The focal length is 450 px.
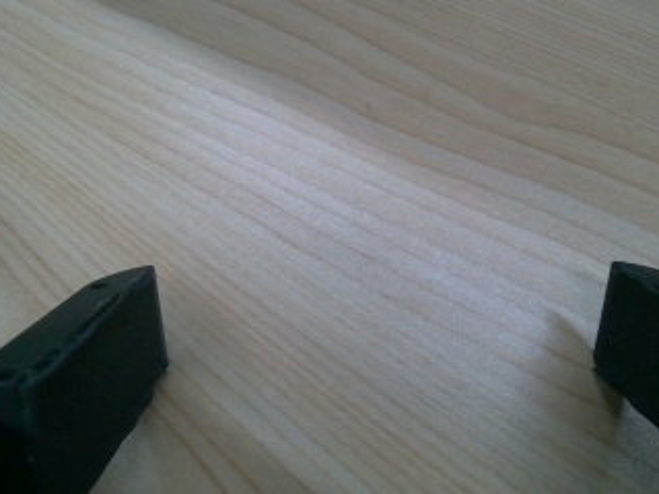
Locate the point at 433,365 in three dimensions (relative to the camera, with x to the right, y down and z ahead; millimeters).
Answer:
(22, 25, 94)

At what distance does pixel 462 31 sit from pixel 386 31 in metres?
0.02

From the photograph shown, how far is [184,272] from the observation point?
0.343 feet

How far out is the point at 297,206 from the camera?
112mm

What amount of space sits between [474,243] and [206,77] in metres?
0.09

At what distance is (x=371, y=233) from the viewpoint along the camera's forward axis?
0.11 metres

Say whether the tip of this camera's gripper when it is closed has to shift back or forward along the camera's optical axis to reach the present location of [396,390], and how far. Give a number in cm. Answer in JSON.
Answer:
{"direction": "back", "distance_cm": 2.1}

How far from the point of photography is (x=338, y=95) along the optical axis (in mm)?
129

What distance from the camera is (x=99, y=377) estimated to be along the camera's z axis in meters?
0.06

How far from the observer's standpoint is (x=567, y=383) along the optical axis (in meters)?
0.09

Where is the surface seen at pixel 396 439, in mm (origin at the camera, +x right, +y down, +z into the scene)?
(13, 38, 87)

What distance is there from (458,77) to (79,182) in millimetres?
109

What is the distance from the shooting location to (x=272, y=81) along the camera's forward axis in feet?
0.43

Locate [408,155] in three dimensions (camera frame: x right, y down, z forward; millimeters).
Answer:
(21, -24, 119)

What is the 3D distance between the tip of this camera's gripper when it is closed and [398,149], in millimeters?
34

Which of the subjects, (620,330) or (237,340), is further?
(237,340)

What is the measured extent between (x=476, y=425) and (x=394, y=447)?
17 millimetres

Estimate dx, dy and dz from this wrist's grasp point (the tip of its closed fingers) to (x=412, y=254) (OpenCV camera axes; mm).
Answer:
(8, -5, -7)

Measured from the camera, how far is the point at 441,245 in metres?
0.11

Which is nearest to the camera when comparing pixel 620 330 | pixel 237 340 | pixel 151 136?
pixel 620 330

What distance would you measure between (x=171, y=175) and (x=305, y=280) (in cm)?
4.6

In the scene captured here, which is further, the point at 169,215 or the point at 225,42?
the point at 225,42

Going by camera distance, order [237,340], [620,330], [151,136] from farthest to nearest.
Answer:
[151,136] > [237,340] > [620,330]

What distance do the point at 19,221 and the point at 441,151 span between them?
109 mm

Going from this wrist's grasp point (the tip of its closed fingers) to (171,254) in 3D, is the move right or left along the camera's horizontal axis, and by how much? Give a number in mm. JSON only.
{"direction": "left", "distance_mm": 49}

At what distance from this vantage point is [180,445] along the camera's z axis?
8.8cm

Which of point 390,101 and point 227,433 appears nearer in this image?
point 227,433
